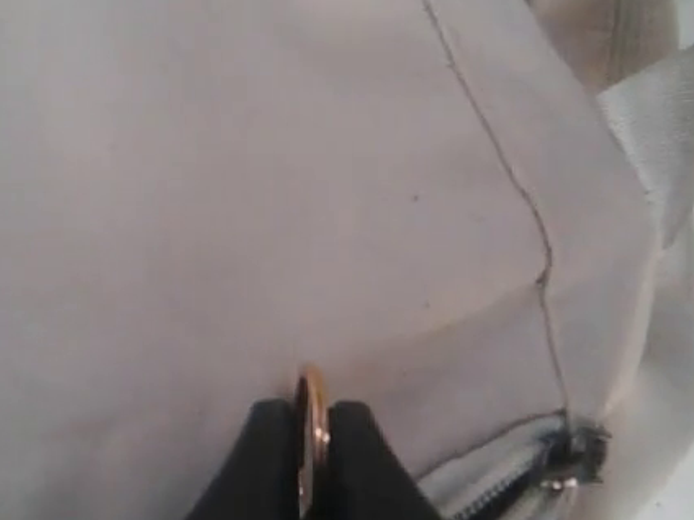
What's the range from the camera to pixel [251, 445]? Approximately 10.1 cm
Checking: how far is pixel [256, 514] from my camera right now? Approximately 8.5 cm
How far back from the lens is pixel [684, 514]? Approximately 30.6 cm
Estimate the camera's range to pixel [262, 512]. Approximately 8.5 cm
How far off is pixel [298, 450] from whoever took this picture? Approximately 10.3 cm
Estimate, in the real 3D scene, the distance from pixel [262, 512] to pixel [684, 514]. Approximately 26.5 cm
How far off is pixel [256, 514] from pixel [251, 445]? Approximately 1.6 cm
